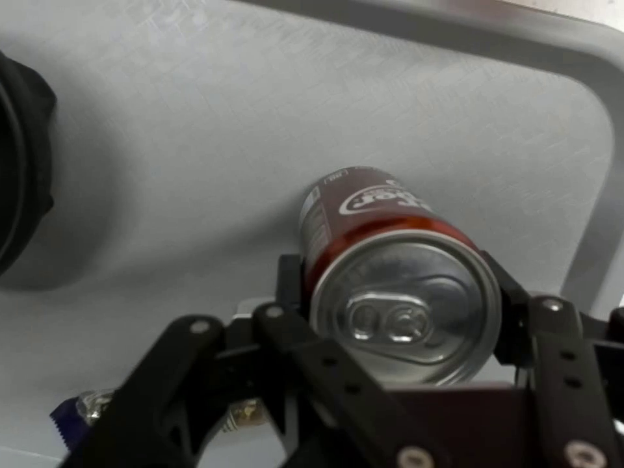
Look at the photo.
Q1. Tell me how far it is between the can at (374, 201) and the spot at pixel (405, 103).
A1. Close to 79 mm.

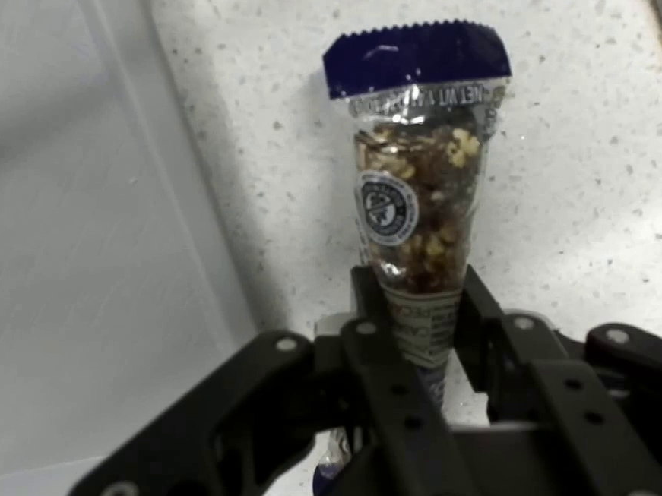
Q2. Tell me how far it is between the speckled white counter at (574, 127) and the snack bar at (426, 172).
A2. Close to 65 mm.

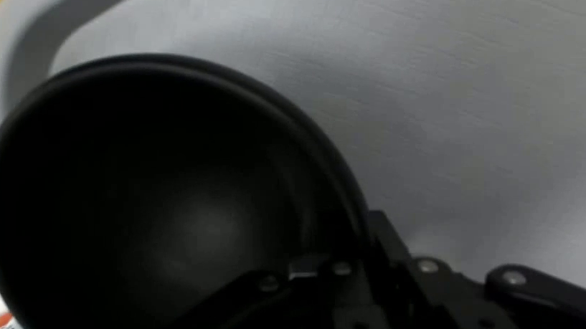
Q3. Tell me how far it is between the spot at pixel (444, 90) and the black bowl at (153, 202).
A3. Close to 115 mm.

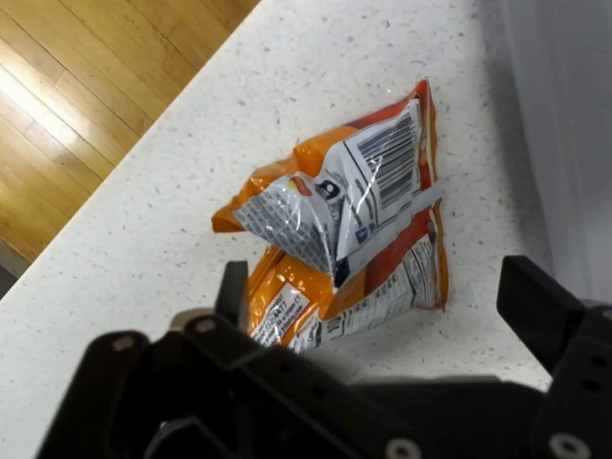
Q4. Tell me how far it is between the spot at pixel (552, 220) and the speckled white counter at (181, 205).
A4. Close to 177 mm.

